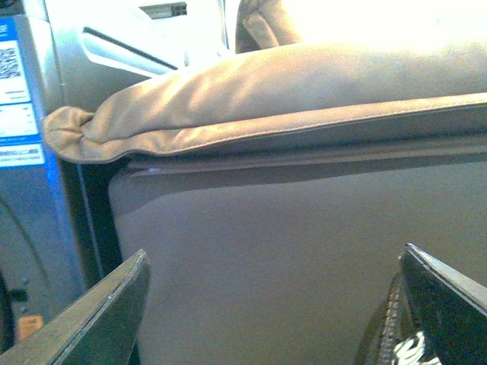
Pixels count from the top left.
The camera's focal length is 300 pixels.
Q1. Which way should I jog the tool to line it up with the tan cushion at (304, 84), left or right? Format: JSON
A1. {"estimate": "right"}

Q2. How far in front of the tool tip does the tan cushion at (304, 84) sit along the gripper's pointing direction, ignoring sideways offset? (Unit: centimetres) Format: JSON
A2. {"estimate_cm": 19.2}

